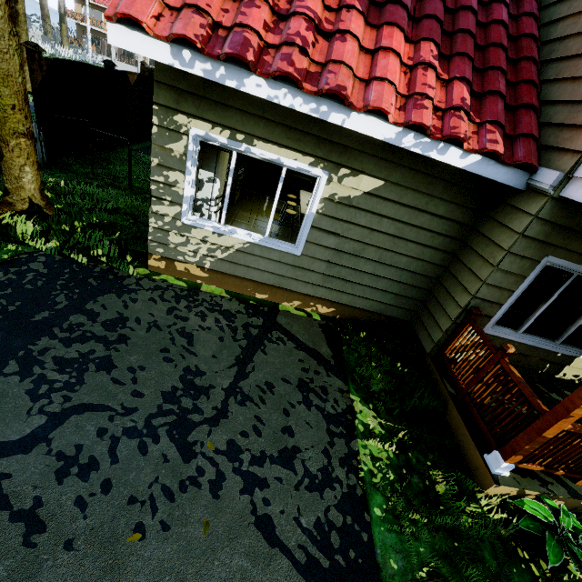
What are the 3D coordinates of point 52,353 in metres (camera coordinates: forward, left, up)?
(3.38, 2.77, -0.72)

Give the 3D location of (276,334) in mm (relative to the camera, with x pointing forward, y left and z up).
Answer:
(4754, 230, -706)

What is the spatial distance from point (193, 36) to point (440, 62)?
10.1ft

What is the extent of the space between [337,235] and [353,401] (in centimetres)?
255

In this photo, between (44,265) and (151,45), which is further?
(44,265)

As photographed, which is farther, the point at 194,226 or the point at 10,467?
the point at 194,226

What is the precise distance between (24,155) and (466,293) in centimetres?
752

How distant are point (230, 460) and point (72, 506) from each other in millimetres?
1326

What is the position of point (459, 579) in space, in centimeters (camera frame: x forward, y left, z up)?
(272, -157, -270)

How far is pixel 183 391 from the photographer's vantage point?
3.47 meters

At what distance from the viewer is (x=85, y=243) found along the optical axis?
199 inches

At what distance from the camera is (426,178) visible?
4.25m

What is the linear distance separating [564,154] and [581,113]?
46cm

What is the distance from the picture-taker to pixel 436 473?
3.51 meters

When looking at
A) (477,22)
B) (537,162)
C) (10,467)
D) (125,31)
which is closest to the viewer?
(10,467)

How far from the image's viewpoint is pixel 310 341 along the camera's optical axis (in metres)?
4.85

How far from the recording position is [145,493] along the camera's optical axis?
2600 millimetres

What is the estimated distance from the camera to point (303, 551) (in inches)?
102

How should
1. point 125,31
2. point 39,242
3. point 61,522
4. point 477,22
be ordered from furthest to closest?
point 39,242 > point 477,22 > point 125,31 > point 61,522

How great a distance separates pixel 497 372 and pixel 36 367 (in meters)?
5.44

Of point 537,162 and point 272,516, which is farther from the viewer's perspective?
point 537,162

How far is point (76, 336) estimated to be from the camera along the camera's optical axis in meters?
3.66

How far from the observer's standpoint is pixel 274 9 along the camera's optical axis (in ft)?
11.1
